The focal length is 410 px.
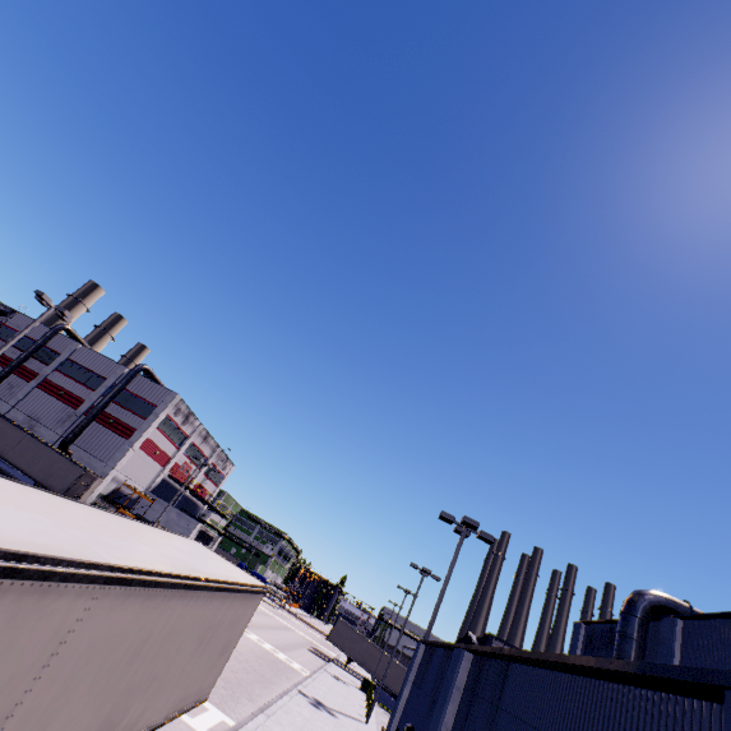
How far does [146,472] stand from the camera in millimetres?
48104

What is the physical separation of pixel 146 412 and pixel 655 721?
51.6 metres

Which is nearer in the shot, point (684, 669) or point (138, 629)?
point (684, 669)

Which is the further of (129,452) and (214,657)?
(129,452)

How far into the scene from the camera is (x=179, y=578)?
21.5 ft

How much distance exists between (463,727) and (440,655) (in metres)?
4.89

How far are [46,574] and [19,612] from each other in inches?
14.6

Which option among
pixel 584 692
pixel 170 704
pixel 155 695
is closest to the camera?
pixel 584 692

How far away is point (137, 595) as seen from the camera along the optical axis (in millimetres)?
5544

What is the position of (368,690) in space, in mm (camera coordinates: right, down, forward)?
(214, 30098, 37926)

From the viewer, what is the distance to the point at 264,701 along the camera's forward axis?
756 inches

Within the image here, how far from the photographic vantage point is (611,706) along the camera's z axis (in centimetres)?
335

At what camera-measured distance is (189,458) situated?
181ft

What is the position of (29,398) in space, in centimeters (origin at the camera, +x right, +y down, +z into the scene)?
(-3945, 395, 4755)

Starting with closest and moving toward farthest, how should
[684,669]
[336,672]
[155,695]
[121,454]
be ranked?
[684,669] < [155,695] < [336,672] < [121,454]

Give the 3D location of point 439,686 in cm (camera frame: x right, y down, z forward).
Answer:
(175, 764, 976)

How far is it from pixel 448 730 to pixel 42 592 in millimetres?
7224

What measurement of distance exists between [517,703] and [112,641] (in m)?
5.30

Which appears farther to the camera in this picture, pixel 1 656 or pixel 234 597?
pixel 234 597

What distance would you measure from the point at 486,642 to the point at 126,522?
48706mm

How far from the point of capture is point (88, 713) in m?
5.59

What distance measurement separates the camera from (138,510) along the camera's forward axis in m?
48.3

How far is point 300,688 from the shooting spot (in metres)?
24.5
